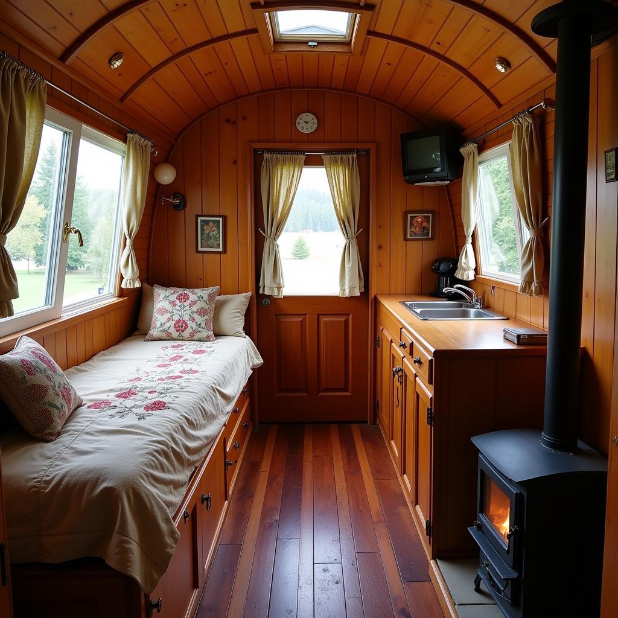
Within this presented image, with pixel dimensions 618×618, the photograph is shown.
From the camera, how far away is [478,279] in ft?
12.3

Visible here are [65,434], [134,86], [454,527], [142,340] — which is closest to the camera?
[65,434]

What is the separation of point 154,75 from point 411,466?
272cm

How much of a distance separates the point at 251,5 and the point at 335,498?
8.95 ft

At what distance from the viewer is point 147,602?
1.59m

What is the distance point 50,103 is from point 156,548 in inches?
80.3

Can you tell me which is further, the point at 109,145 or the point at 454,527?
the point at 109,145

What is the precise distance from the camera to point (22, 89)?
216cm

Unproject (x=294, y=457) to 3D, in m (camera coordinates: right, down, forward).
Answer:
(-0.10, 1.05, 3.76)

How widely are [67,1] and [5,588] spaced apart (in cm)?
213

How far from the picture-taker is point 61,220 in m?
2.81

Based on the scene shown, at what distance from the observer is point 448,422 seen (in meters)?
2.36

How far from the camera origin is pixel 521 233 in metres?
2.99

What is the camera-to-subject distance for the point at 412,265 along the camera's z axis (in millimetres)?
4293

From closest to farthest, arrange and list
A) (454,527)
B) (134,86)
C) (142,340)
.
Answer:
1. (454,527)
2. (134,86)
3. (142,340)

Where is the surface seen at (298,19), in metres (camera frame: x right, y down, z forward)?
(-0.06, -1.64, 3.00)

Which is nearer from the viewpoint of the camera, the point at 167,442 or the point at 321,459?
the point at 167,442

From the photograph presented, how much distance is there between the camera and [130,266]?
3572 millimetres

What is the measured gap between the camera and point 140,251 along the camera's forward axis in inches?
158

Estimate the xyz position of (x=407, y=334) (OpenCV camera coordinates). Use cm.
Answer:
(55, 14, 297)

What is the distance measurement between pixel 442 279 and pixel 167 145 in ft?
7.77

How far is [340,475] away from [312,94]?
2.86 m
